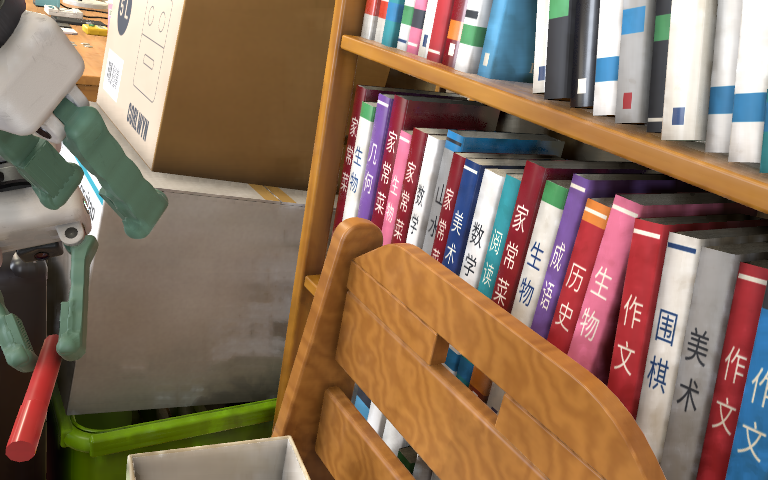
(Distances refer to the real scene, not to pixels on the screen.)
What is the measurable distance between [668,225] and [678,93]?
0.087 metres

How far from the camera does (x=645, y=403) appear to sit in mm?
485

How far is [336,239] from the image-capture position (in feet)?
2.074

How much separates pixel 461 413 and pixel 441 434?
34 mm

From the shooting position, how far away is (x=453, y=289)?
1.680 ft

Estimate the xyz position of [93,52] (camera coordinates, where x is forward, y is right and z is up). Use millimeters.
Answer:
(1831, -778, 502)

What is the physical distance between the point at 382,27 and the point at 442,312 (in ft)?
1.197

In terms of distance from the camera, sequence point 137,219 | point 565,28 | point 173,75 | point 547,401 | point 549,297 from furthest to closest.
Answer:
point 173,75 > point 549,297 > point 565,28 > point 547,401 > point 137,219

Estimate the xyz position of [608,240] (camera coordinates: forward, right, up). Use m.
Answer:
(0.507, 0.166, 0.000)

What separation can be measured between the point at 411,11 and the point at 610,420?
1.529 feet

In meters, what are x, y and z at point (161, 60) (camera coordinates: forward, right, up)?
(0.888, -0.289, 0.233)

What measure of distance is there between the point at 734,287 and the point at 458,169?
0.898 feet

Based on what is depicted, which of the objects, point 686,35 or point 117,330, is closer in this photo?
point 686,35

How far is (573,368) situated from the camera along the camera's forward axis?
16.80 inches

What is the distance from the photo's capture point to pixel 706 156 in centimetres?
43.2

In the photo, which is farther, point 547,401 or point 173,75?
point 173,75

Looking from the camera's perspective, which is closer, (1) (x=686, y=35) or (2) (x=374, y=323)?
(1) (x=686, y=35)

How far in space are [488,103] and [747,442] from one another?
31.2 cm

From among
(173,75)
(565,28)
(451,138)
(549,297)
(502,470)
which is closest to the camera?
(502,470)

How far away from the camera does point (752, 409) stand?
1.372ft

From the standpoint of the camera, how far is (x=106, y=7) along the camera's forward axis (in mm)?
2782

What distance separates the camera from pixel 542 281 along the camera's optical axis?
568mm

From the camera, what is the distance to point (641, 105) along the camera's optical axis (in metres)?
0.477
